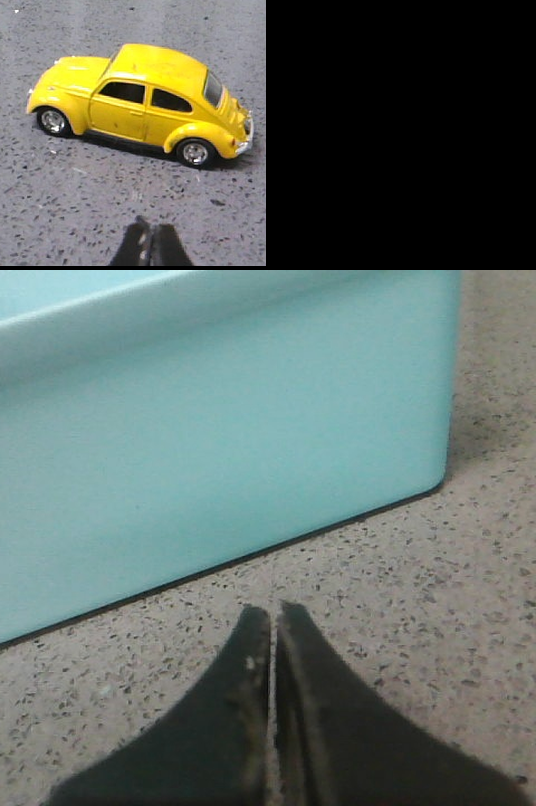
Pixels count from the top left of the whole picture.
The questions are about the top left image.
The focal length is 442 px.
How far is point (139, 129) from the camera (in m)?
0.205
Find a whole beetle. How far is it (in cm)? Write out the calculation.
Pixel: (143, 104)
Edges: (40, 76), (253, 123)
Size in the image = √((253 − 40)² + (123 − 76)²) = 218 px
Actual size ≈ 10.7 cm
Distance from the camera = focal length × actual size / size in the image = 442 × 10.7 / 218 = 21.7 cm
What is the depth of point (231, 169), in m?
0.211
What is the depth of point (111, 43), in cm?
30.4
